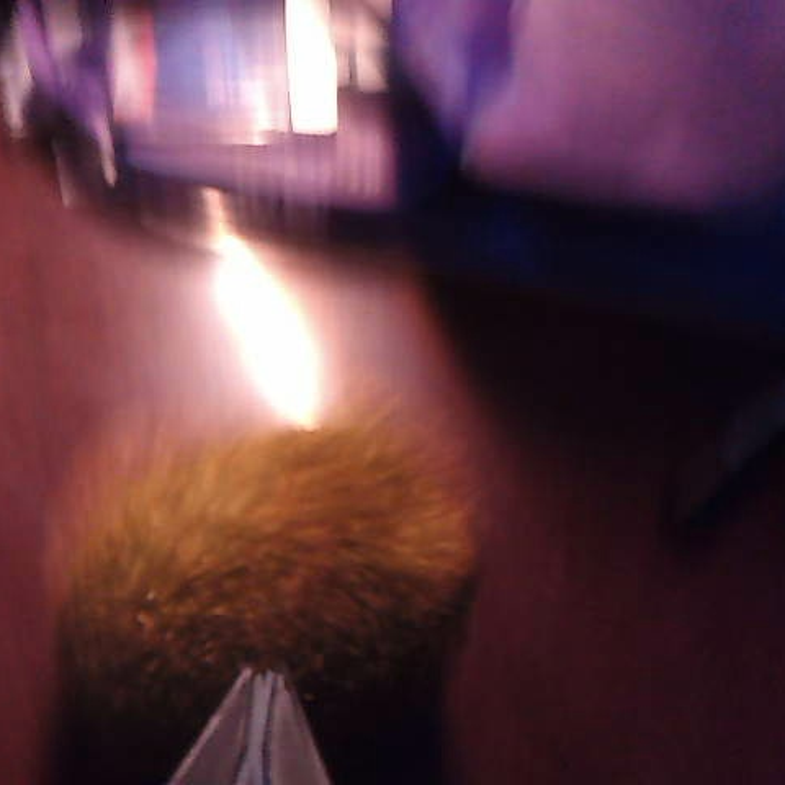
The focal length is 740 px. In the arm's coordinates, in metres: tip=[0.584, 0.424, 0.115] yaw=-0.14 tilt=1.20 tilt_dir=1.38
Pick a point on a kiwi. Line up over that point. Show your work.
Kiwi: pixel (272, 558)
Spot straight below the gripper: (249, 756)
Offset right in the picture ~ 0.002 m
Offset up in the picture ~ 0.038 m
Picture right, in the arm's axes = (cos(yaw), sin(yaw)) = (cos(-0.14), sin(-0.14)) = (0.990, -0.140)
Picture up, in the arm's axes = (-sin(yaw), cos(yaw)) = (0.140, 0.990)
Move = offset right * picture right + offset up * picture up = 0.002 * (0.990, -0.140) + 0.038 * (0.140, 0.990) = (0.007, 0.037) m
Target = tip + move = (0.584, 0.424) + (0.007, 0.037) = (0.591, 0.461) m
Distance to move = sqrt(0.007**2 + 0.037**2) = 0.038 m
Lined up before the move (within 0.02 m)? 0.038 >= 0.02, so no
